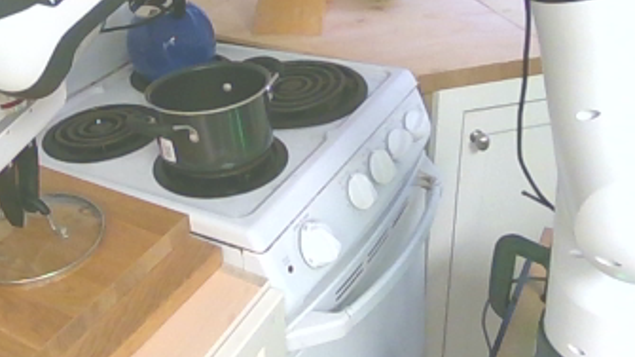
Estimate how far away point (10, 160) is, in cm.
83.2
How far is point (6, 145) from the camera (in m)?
0.809
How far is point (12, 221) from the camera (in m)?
0.877
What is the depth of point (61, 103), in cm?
90.7
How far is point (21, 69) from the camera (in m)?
0.641
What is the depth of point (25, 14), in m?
0.628
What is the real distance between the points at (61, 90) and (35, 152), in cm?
7.9
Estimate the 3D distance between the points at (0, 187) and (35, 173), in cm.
5.0
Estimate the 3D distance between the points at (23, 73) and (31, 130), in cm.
22.3
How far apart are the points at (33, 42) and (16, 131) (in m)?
0.220
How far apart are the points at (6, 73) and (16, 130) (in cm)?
19.4
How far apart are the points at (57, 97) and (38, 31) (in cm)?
27.8
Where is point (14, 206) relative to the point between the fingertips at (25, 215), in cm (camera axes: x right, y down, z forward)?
-0.4, -1.8, -3.7
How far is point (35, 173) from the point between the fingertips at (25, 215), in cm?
5.3
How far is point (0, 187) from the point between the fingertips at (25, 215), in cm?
6.7
